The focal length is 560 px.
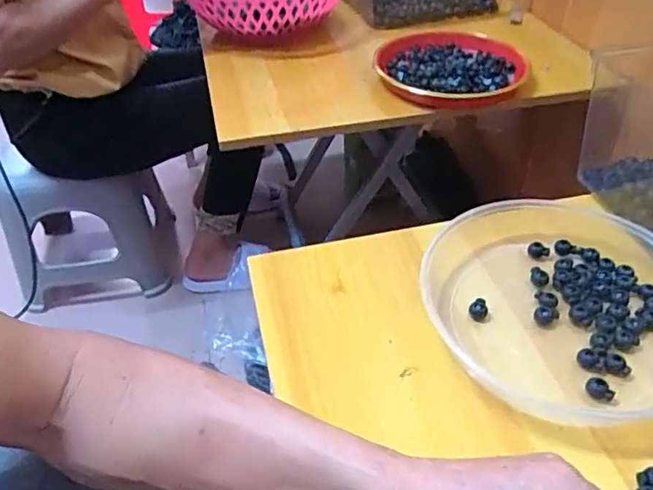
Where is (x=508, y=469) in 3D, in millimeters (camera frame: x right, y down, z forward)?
(94, 116, 294)

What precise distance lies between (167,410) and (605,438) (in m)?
0.30

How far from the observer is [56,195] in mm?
1038

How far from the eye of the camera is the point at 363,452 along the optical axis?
1.049 ft

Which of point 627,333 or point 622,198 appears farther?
point 622,198

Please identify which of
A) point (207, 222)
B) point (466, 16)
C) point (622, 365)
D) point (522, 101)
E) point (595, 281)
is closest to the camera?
point (622, 365)

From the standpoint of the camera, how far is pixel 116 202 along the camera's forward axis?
1.08 metres

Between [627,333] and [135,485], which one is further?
[627,333]

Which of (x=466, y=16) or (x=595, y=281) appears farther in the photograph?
(x=466, y=16)

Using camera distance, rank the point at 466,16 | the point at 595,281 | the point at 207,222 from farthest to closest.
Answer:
the point at 207,222 → the point at 466,16 → the point at 595,281

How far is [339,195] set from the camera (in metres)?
1.63

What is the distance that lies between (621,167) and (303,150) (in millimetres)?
1094

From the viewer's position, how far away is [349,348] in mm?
478

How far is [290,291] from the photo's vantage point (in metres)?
0.52

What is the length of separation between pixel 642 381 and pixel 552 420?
0.09 m

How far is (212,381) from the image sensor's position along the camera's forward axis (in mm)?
362

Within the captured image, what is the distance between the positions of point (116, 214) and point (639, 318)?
3.000 feet

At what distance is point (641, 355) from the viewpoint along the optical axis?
17.90 inches

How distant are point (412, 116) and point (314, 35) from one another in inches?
10.86

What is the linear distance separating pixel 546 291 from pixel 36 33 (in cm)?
78.1

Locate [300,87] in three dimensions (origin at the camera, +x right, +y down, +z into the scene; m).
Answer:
(-0.040, -0.245, 0.867)

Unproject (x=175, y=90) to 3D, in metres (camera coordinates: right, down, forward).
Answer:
(-0.271, -0.276, 0.995)

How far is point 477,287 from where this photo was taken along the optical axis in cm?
51.8
